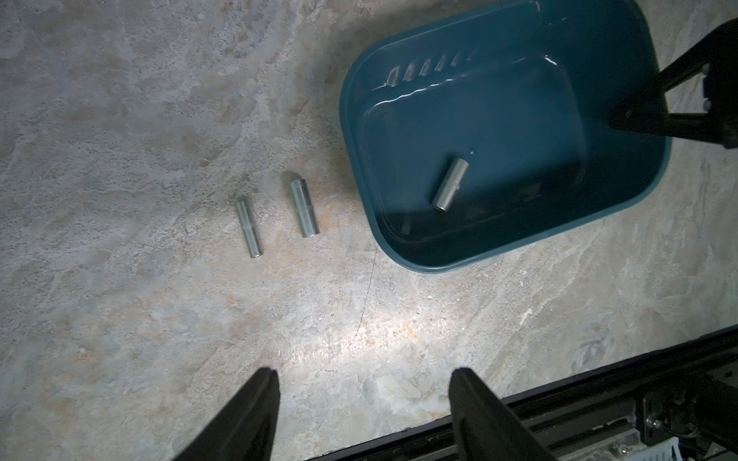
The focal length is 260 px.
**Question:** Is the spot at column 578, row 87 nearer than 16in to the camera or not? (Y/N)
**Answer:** Y

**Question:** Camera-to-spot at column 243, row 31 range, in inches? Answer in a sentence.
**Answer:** The spot at column 243, row 31 lies at roughly 8.8in from the camera.

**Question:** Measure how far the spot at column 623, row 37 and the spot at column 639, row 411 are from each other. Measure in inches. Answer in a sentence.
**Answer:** Taking depth into account, the spot at column 623, row 37 and the spot at column 639, row 411 are 15.8in apart.

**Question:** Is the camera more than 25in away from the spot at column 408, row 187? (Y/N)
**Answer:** N

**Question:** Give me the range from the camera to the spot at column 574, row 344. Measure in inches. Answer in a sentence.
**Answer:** In this image, the depth of the spot at column 574, row 344 is roughly 12.2in.

